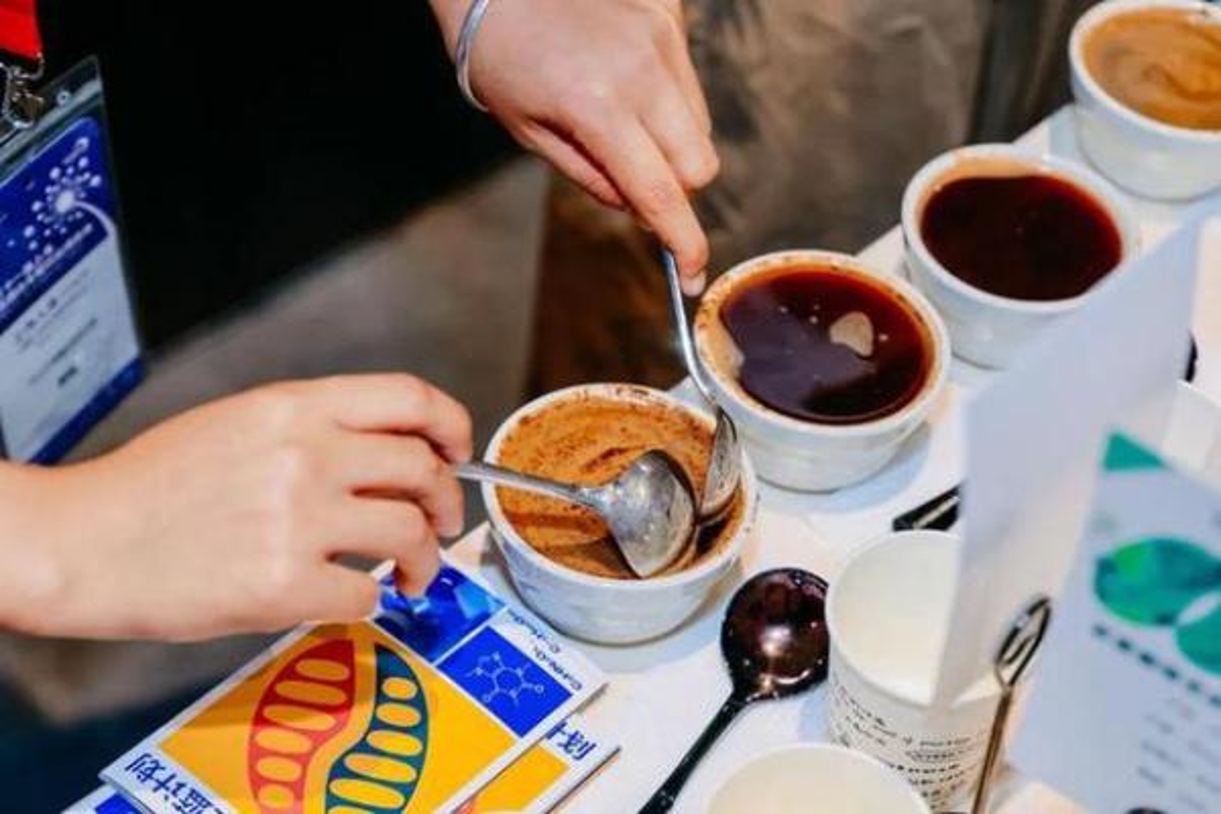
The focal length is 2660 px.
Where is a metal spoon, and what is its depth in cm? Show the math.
Location: (725, 426)
Edge pixels: (668, 249), (727, 509)
Apparent size = sqrt((727 - 668)**2 + (509 - 249)**2) = 267 px
Real size ~ 9.9 cm
Distance from the camera = focal length * real size / apparent size = 2660 * 9.9 / 267 = 98.6 cm
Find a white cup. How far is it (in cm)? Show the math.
Location: (603, 593)
Edge pixels: (507, 418), (670, 629)
Apparent size = sqrt((670 - 507)**2 + (629 - 418)**2) = 267 px
Real size ~ 9.6 cm
Distance from the camera = focal length * real size / apparent size = 2660 * 9.6 / 267 = 95.6 cm
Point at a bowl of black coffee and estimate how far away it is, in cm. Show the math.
Location: (821, 363)
Edge pixels: (711, 287), (912, 430)
Apparent size = sqrt((912 - 711)**2 + (430 - 287)**2) = 247 px
Real size ~ 9.7 cm
Distance from the camera = focal length * real size / apparent size = 2660 * 9.7 / 247 = 104.5 cm
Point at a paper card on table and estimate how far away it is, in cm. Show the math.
Location: (1059, 444)
Edge pixels: (937, 696), (1197, 220)
Apparent size = sqrt((1197 - 937)**2 + (696 - 220)**2) = 542 px
Real size ~ 15.7 cm
Distance from the camera = focal length * real size / apparent size = 2660 * 15.7 / 542 = 77.1 cm
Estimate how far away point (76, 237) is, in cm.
119.9
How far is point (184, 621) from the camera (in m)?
0.886
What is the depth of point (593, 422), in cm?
101.5
